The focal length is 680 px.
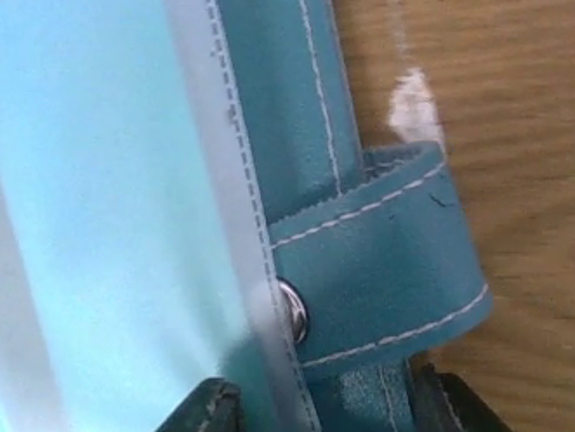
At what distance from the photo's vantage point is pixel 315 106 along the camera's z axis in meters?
0.087

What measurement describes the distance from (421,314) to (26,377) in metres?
0.064

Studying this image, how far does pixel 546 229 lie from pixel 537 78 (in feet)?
0.066

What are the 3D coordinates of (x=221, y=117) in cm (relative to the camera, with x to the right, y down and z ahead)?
(-0.9, -1.3, 9.0)

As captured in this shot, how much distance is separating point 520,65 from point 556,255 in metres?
0.026

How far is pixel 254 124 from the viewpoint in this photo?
8.9 cm

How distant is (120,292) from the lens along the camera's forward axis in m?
0.099

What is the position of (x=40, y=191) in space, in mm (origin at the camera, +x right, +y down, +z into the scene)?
(-36, -4, 101)

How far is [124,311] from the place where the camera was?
0.100 m

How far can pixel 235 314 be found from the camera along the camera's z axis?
92mm

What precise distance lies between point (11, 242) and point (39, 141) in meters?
0.017

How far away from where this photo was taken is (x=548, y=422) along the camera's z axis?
92 mm

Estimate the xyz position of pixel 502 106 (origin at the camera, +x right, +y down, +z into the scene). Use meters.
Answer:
(0.029, -0.015, 0.088)

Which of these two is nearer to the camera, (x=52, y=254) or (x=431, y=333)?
(x=431, y=333)

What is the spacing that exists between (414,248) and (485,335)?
22mm

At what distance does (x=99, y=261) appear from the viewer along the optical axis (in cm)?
10.0

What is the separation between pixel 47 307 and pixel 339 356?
47mm

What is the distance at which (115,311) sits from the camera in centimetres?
10.0

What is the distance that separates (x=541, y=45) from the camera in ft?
0.280
